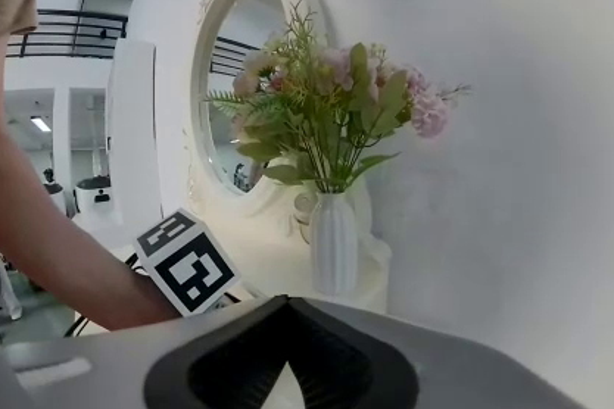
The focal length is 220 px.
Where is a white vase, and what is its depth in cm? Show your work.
Pixel: (333, 217)
Edges: (311, 244), (357, 244)
Apparent size = 357 - 311 = 46 px
Actual size ≈ 5.5 cm
Distance from the camera = focal length · actual size / apparent size = 220 · 5.5 / 46 = 26.3 cm
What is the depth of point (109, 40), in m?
2.738
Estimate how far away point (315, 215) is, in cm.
26.0
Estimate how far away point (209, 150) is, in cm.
66.3
